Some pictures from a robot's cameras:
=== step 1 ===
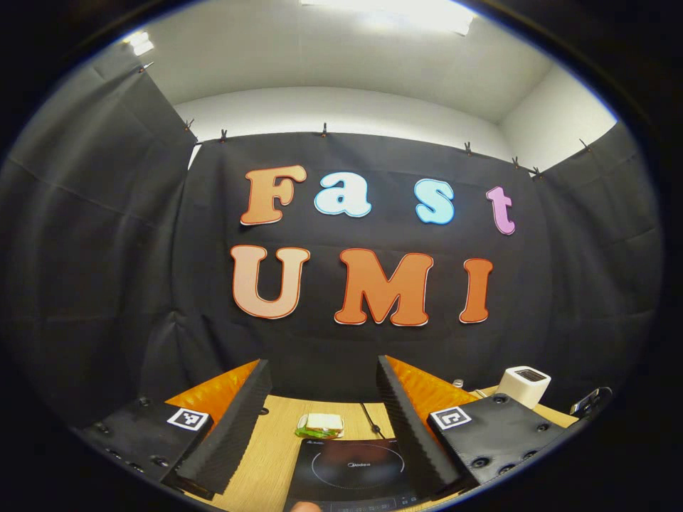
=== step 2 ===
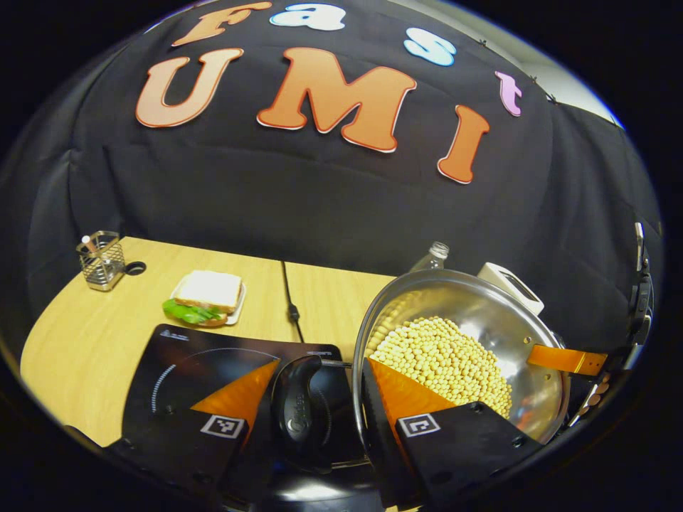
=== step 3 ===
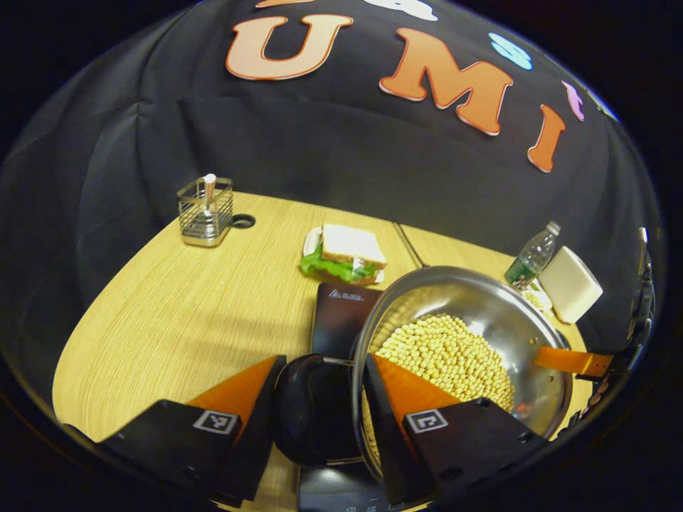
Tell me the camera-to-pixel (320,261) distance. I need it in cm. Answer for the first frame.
Estimated at 81.1cm.
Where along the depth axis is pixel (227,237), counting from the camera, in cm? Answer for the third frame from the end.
The depth is 82.8cm.
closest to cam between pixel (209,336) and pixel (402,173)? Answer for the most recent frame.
The nearer one is pixel (209,336).
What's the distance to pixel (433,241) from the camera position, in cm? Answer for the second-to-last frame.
Its depth is about 72.9cm.
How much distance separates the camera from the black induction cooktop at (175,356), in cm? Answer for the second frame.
Estimated at 20.4cm.
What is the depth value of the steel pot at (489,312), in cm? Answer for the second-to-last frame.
23.8cm from the camera.
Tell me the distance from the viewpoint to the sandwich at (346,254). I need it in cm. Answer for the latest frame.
The camera is 35.5cm from the sandwich at (346,254).
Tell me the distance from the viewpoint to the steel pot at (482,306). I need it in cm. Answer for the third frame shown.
Roughly 23.9cm.
